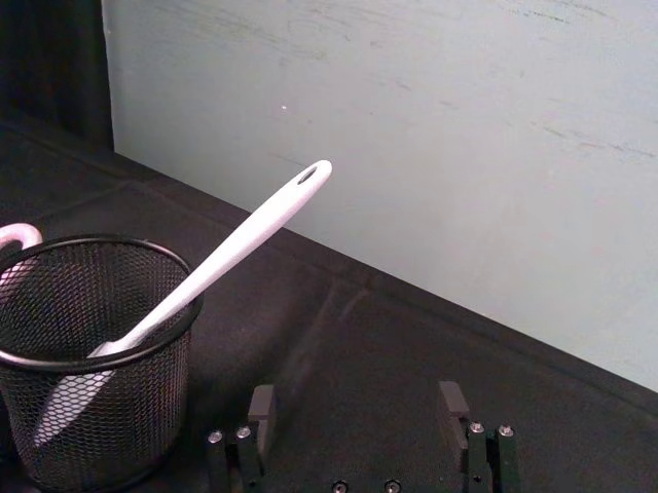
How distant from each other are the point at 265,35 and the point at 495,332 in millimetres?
583

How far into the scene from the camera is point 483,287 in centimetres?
70.9

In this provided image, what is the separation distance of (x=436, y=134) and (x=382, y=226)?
188 mm

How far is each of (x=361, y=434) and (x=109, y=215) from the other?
0.31 m

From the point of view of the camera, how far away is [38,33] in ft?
2.41

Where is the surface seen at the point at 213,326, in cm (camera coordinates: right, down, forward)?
(-8.9, 6.1, 31.5)

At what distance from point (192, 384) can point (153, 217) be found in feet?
0.67

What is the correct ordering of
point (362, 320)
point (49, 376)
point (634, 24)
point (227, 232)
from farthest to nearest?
1. point (634, 24)
2. point (227, 232)
3. point (362, 320)
4. point (49, 376)

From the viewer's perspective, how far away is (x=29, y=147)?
1.529 ft

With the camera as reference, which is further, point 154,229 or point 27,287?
point 154,229

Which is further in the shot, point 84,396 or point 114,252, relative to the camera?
point 114,252

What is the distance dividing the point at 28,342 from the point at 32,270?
0.04m

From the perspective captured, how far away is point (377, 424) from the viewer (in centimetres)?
27.1

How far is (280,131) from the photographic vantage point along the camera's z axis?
28.92 inches

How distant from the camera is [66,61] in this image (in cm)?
76.7

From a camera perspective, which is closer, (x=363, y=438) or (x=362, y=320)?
(x=363, y=438)

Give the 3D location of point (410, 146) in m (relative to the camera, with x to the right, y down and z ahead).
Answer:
(0.133, -0.163, 0.652)

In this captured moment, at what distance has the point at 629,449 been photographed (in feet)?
0.97

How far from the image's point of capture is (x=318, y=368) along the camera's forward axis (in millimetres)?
300

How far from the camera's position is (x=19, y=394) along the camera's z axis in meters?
0.15

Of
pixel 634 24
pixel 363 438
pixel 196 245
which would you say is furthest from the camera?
pixel 634 24

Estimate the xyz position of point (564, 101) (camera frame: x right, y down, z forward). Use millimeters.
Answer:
(320, -198, 542)

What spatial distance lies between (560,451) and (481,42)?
19.92 inches
